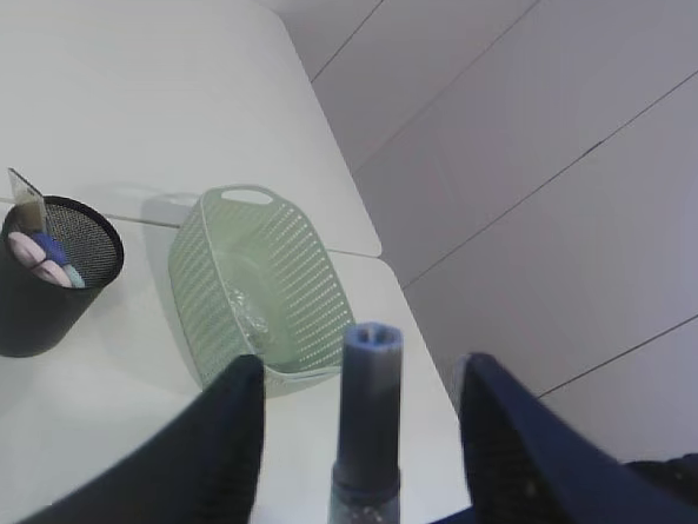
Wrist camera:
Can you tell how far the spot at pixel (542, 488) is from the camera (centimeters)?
7.7cm.

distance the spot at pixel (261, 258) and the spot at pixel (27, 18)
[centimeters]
39.1cm.

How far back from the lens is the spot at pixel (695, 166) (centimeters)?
114.1cm.

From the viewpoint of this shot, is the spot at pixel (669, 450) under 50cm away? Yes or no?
No.

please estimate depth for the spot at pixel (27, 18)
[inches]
26.7in.

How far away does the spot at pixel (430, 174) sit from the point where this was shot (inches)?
61.3in.

